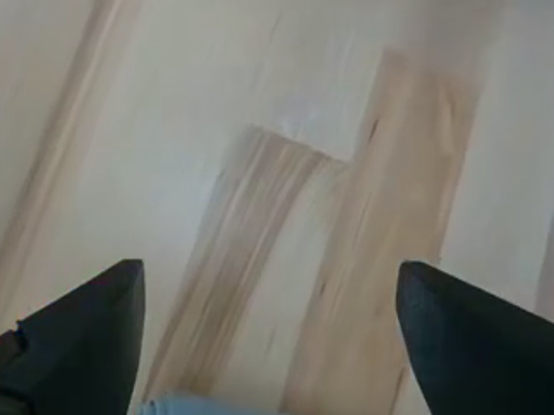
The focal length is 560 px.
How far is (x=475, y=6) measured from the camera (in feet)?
0.737

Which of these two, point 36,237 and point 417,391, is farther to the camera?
point 417,391

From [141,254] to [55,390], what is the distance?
11.5 centimetres

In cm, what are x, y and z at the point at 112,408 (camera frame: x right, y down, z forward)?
(-2.5, 3.1, 8.4)

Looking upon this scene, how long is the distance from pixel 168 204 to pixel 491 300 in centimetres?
11.3

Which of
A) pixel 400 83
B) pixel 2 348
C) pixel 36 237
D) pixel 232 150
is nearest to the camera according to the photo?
pixel 2 348

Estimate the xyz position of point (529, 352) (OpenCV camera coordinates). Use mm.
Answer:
(31, 18, 73)

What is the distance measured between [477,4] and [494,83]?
32 millimetres

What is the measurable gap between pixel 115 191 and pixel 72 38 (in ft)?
0.170

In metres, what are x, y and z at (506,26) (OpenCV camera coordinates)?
(0.091, -0.073, 0.229)

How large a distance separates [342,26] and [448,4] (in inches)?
1.87

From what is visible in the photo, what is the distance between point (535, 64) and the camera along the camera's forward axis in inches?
9.13

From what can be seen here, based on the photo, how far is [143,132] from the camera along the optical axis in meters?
0.178

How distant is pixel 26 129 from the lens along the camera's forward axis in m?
0.166

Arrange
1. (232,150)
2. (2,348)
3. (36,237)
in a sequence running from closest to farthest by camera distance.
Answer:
(2,348), (36,237), (232,150)

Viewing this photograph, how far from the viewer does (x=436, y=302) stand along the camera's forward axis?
93 millimetres

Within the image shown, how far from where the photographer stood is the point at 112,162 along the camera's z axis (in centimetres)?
17.4

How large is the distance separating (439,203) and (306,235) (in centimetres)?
5.5

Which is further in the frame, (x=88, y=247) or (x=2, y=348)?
(x=88, y=247)

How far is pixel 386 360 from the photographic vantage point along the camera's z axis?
20.0cm

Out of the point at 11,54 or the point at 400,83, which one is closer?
the point at 11,54

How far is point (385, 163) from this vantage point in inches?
8.11

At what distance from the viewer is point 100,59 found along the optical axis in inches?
6.90
